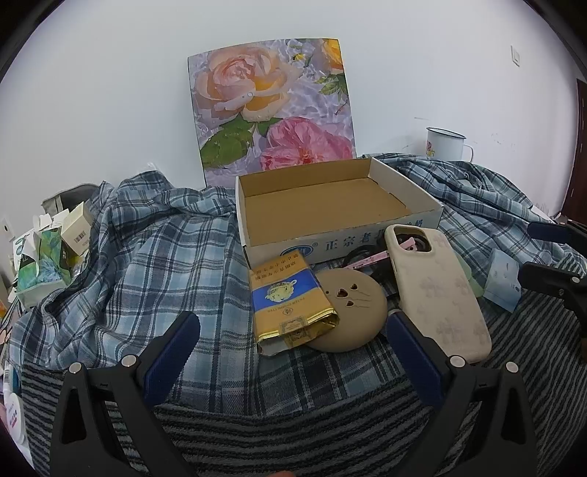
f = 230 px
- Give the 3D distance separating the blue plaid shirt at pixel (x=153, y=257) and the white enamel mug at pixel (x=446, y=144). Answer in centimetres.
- A string stretched from the blue plaid shirt at pixel (x=153, y=257) to the white enamel mug at pixel (x=446, y=144) would measure 59.2 cm.
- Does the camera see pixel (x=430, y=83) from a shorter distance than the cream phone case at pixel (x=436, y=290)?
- no
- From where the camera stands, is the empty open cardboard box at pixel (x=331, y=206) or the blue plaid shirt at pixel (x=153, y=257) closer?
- Between the blue plaid shirt at pixel (x=153, y=257) and the empty open cardboard box at pixel (x=331, y=206), the nearer to the camera turns out to be the blue plaid shirt.
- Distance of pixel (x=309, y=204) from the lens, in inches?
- Looking through the camera, pixel (x=309, y=204) is about 12.7 in away.
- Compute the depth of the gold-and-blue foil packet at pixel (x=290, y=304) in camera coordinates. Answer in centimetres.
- The gold-and-blue foil packet at pixel (x=290, y=304) has a depth from the camera of 15.3 cm.
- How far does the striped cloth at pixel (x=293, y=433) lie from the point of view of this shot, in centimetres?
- The range from the camera to the striped cloth at pixel (x=293, y=433) is 9.8 cm.
